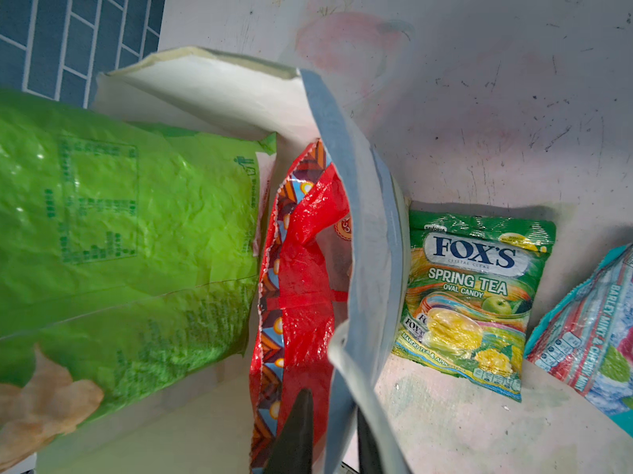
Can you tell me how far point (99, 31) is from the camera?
0.58m

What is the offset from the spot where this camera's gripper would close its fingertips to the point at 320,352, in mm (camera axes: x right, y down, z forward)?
(-1, 14, 74)

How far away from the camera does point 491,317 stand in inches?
9.48

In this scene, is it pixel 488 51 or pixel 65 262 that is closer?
pixel 65 262

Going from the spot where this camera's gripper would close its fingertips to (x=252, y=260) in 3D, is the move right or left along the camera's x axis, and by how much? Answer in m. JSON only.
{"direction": "left", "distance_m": 0.047}

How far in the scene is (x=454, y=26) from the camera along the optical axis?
0.31 m

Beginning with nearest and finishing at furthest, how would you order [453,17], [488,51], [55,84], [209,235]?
[209,235] < [488,51] < [453,17] < [55,84]

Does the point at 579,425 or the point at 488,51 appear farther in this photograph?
the point at 488,51

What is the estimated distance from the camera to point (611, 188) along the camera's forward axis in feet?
0.76

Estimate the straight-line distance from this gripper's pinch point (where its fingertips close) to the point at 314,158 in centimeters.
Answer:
10.5

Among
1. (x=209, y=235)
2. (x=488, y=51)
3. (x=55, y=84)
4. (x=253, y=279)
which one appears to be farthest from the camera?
(x=55, y=84)

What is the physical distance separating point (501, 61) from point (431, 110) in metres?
0.08

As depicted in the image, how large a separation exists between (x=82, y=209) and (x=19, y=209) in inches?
0.70

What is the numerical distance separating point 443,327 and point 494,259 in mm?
80

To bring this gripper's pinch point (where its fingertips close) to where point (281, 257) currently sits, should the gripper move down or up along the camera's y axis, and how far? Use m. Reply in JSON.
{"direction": "up", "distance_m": 0.042}

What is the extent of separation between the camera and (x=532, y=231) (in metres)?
0.24

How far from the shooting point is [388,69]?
1.133 ft

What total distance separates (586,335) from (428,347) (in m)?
0.13

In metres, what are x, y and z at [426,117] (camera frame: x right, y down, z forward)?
(0.132, -0.133, 0.317)

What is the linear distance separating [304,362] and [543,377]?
9.81 inches

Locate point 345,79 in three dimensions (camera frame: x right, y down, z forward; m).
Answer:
(0.042, -0.203, 0.376)

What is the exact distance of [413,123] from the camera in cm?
32.5

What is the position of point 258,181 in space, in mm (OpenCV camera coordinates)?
(-37, -33, 175)

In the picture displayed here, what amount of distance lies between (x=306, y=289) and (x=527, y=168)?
10.25 inches

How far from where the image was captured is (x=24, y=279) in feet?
0.37

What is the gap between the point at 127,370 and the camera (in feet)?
0.44

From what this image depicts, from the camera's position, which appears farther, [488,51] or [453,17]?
[453,17]
